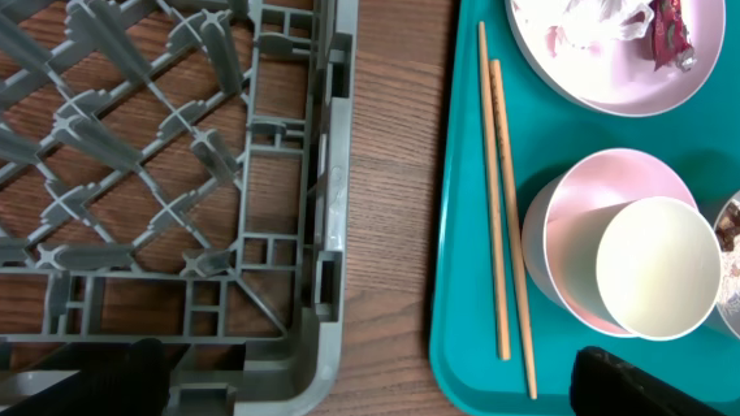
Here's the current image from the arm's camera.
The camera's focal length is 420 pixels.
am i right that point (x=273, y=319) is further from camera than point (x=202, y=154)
yep
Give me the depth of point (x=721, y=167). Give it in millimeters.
347 mm
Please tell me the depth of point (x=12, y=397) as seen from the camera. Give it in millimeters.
157 mm
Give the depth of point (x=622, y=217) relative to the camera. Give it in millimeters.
220 mm
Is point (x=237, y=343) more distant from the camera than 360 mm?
nope
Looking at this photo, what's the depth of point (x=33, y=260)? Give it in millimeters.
228 mm
